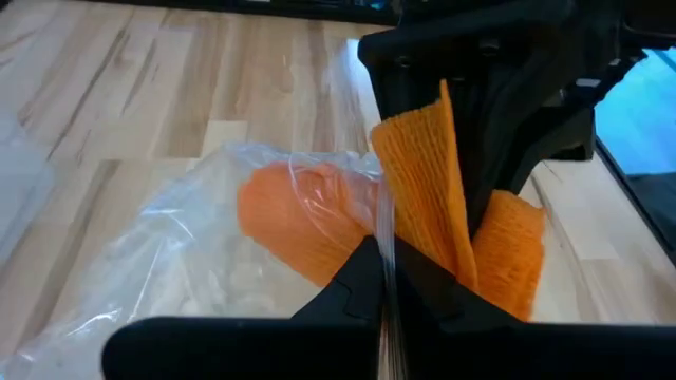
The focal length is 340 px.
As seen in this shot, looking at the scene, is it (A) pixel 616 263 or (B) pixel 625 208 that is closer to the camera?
(A) pixel 616 263

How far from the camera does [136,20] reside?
0.452 meters

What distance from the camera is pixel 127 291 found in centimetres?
25.0

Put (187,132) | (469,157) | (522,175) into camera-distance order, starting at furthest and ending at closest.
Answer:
(187,132)
(522,175)
(469,157)

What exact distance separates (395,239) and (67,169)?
0.335m

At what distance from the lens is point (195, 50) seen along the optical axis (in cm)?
43.1

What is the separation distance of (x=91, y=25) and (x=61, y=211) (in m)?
0.291

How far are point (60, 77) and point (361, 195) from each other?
42.4 centimetres

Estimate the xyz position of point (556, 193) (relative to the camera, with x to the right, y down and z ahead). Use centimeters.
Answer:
(23.0, 0.0, 36.2)

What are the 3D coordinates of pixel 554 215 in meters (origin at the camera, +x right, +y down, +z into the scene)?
(0.216, 0.023, 0.344)

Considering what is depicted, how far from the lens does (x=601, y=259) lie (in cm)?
32.0

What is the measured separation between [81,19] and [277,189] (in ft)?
1.614

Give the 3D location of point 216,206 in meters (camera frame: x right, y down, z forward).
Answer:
(-0.108, 0.011, 0.294)

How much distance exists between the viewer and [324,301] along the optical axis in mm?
65

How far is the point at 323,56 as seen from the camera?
457 millimetres

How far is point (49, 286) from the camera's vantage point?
245mm

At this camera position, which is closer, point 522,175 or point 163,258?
point 522,175

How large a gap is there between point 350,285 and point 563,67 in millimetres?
88

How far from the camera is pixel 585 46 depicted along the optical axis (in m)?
0.099

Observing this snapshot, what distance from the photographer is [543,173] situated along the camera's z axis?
379mm

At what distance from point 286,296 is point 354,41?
1.238 feet

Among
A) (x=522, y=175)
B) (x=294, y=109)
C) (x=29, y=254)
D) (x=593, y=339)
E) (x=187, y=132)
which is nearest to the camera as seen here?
(x=593, y=339)
